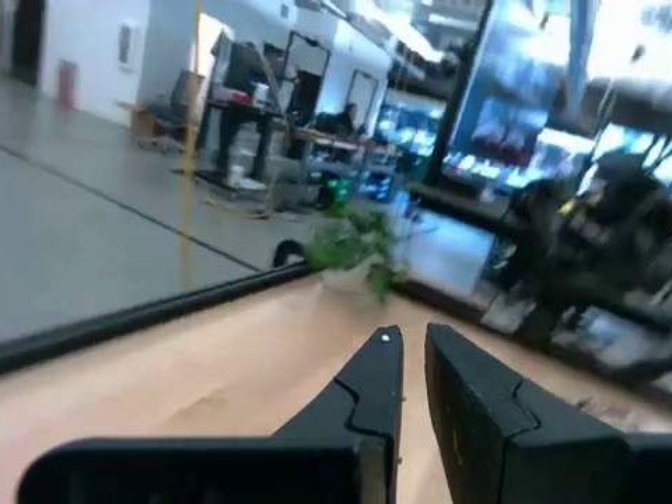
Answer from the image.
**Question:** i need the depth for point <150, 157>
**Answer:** 530 cm or so.

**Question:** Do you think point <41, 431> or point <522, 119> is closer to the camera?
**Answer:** Point <41, 431> is nearer.

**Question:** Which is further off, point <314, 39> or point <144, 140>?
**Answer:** Point <144, 140> sits farther back.

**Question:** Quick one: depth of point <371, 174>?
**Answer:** I'd say 494 cm.

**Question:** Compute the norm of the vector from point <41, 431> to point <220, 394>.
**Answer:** Around 13 cm, point to point.

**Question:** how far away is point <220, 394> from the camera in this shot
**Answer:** That's 41 cm.

